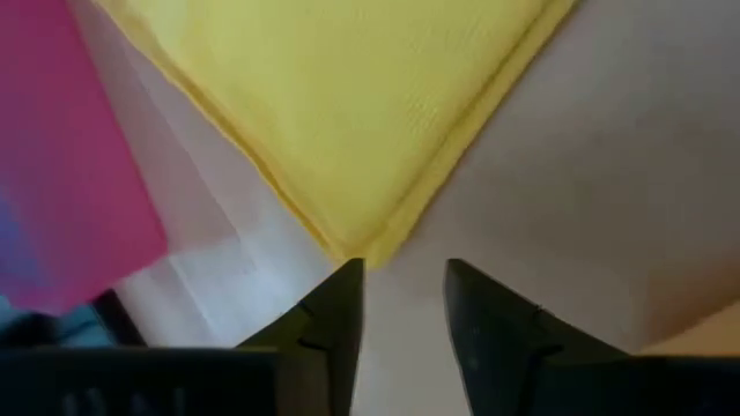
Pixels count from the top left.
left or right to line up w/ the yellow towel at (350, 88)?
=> left
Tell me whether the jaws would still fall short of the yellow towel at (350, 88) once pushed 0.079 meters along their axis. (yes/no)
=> No
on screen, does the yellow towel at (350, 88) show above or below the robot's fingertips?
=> Above
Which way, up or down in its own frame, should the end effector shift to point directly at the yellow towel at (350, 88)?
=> Up
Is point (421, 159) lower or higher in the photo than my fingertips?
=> Higher
